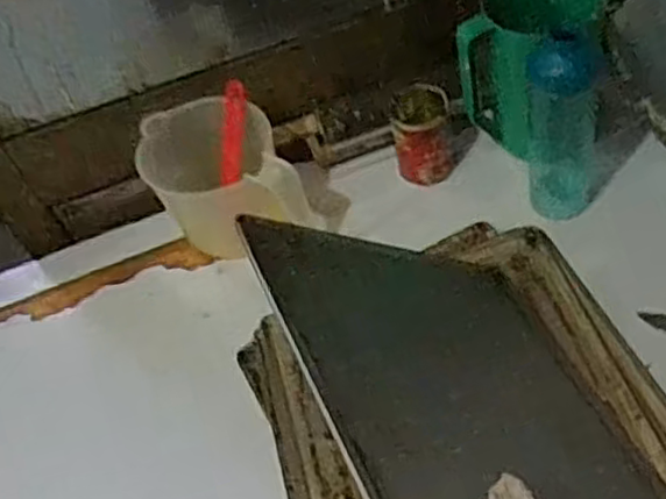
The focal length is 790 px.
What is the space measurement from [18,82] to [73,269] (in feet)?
0.841

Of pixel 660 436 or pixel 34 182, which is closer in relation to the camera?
pixel 660 436

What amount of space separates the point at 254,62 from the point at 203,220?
0.208 m

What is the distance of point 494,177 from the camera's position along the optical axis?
96.4cm

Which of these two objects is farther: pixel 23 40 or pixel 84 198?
pixel 84 198

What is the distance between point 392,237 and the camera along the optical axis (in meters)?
0.936

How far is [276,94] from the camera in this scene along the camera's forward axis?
39.09 inches

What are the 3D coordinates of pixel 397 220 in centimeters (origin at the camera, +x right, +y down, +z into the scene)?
(7.8, -3.5, 95.0)

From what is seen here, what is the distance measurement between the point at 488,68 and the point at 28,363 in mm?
611

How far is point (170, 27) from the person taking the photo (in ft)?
3.143

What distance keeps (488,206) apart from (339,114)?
22.0cm

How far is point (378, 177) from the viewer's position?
0.996 meters

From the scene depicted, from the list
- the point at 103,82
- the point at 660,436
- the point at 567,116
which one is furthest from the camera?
the point at 103,82

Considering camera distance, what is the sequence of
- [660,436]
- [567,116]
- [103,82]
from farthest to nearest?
1. [103,82]
2. [567,116]
3. [660,436]

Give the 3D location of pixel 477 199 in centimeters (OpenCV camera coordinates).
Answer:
(17.6, -6.1, 95.0)

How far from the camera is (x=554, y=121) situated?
34.06 inches

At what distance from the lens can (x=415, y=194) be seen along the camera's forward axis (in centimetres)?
97.3

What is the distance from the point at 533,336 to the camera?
762mm

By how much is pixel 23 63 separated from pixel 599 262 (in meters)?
0.678

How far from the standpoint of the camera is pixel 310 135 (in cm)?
100.5

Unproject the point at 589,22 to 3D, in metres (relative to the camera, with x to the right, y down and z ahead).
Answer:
(0.276, -0.244, 0.839)

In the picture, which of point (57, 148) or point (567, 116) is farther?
point (57, 148)

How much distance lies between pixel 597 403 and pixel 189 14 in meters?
0.636
